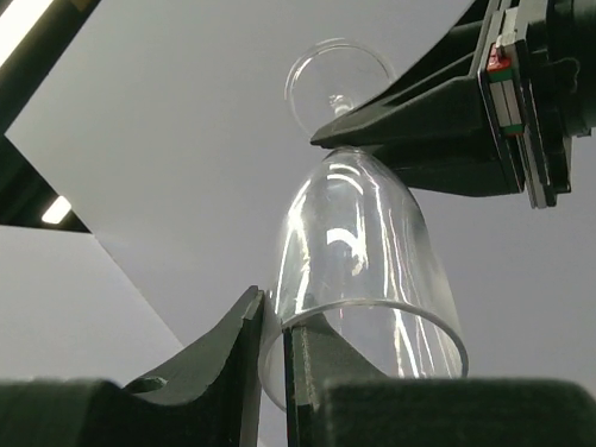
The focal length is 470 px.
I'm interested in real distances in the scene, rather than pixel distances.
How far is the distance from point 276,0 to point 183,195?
13.49 inches

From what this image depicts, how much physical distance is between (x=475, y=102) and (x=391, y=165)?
0.046 metres

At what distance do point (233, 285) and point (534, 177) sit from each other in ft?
1.918

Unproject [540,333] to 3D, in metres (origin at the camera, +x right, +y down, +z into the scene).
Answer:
(0.314, 0.142, 0.593)

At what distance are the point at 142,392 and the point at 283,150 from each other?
0.666m

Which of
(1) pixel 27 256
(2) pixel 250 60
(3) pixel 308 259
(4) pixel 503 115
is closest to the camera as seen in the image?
(3) pixel 308 259

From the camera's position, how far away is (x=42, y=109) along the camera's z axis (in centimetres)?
87.6

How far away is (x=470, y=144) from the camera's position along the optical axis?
0.189 metres

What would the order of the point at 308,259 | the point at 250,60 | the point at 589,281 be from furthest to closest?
the point at 250,60 → the point at 589,281 → the point at 308,259

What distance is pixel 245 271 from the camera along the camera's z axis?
72.1 cm

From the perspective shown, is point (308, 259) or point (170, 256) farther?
point (170, 256)

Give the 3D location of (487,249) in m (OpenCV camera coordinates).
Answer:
(0.255, 0.035, 0.625)

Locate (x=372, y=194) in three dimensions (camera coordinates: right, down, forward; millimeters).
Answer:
(28, -11, 174)

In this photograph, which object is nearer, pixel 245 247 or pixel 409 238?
pixel 409 238

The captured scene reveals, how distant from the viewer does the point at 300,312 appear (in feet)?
0.388

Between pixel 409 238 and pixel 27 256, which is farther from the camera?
pixel 27 256

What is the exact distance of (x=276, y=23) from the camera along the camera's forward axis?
0.740m

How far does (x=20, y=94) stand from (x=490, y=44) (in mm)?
2352

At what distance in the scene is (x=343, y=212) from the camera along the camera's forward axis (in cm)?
16.5

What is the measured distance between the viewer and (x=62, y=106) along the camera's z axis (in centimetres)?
86.1

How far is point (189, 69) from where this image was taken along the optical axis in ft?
2.569

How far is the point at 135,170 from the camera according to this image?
0.801 m

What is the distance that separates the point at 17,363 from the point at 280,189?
0.408 m
